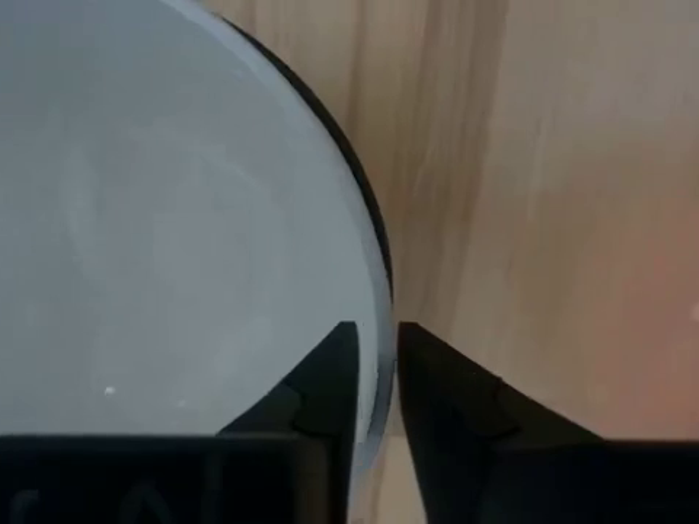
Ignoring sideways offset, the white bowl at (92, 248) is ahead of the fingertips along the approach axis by 3 in.
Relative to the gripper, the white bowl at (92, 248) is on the left.
